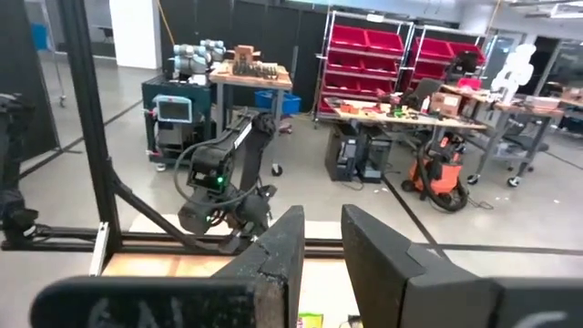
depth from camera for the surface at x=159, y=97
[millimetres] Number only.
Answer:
2531
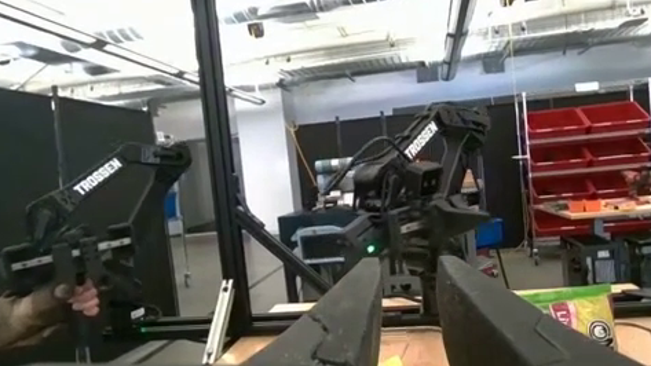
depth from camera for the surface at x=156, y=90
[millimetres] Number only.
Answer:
5001
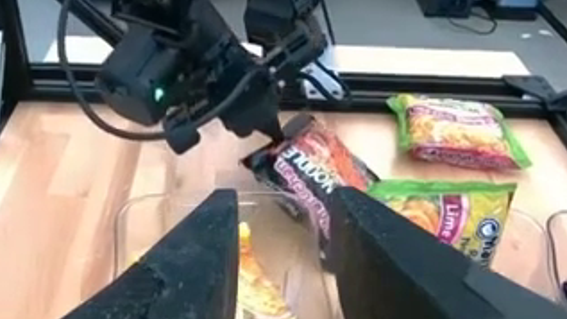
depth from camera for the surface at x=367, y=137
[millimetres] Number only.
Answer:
754
